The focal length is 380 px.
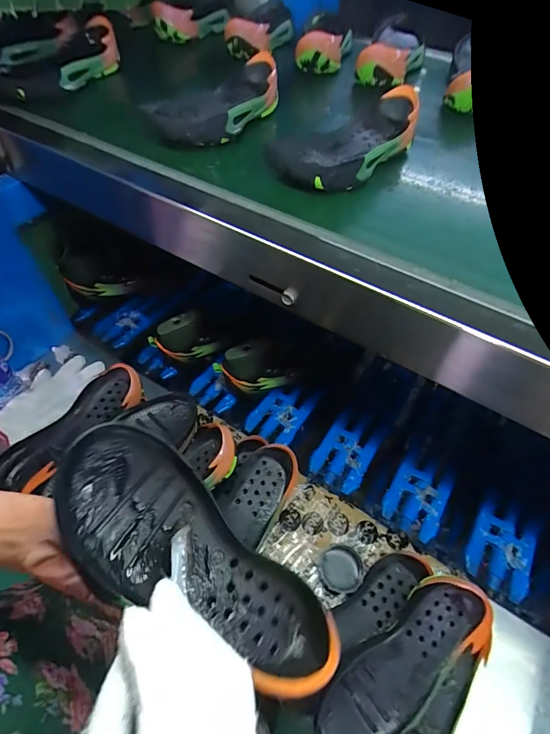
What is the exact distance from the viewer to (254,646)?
0.292m

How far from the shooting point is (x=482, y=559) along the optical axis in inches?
23.25

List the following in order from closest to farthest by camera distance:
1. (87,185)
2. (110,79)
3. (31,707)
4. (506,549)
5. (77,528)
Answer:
(77,528), (31,707), (87,185), (506,549), (110,79)

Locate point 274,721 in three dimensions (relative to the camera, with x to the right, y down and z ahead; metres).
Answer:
(-0.002, 0.913, 0.971)

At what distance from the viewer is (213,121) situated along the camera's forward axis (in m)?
0.473

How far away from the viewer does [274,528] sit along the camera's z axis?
572mm

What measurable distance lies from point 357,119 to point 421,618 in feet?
2.053

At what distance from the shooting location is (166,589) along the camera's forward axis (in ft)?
0.750

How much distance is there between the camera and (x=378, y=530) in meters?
0.571

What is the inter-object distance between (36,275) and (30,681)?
0.597m

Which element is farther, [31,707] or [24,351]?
[24,351]

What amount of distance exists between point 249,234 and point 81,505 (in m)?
0.277

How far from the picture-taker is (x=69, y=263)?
2.642 ft

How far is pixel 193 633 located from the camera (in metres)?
0.218

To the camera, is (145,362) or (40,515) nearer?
(40,515)

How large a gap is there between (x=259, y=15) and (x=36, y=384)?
85.8 cm

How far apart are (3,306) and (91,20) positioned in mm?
508

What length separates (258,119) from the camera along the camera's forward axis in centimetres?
54.4

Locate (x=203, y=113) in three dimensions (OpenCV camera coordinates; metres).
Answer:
(-0.092, -0.325, 0.484)

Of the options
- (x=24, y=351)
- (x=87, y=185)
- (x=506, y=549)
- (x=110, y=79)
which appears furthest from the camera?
(x=24, y=351)

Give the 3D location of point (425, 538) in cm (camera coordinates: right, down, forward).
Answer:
(24.1, 27.6, 60.6)

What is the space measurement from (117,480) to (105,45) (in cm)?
69.4

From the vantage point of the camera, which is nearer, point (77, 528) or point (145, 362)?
point (77, 528)
